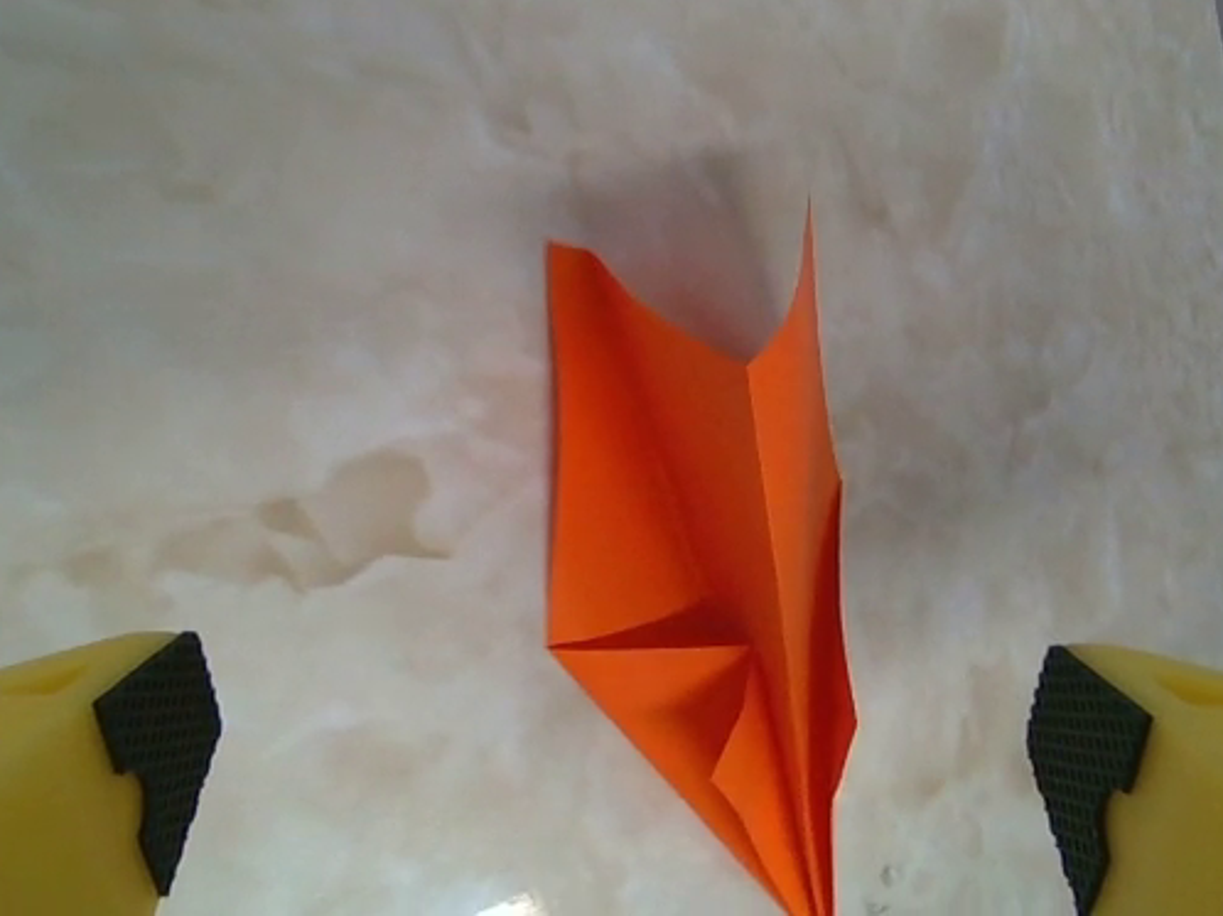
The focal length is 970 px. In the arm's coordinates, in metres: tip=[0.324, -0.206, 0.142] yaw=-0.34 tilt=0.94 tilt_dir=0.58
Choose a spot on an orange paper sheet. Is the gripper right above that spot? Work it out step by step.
Orange paper sheet: at (693, 548)
Spot straight below the gripper: (206, 624)
Gap right in the image ≈ 0.123 m
Gap up in the image ≈ 0.017 m
Image right, in the arm's axes = (cos(yaw), sin(yaw)) = (cos(-0.34), sin(-0.34)) = (0.943, -0.333)
Image up, in the arm's axes = (-sin(yaw), cos(yaw)) = (0.333, 0.943)
Move = gap right × image right + gap up × image up = 0.123 × (0.943, -0.333) + 0.017 × (0.333, 0.943) = (0.122, -0.025) m
New position = tip + move = (0.324, -0.206) + (0.122, -0.025) = (0.446, -0.231) m
Length of the move = √(0.122² + (-0.025)²) = 0.125 m
Lined up (within 0.02 m)? 0.125 ≥ 0.02, so no
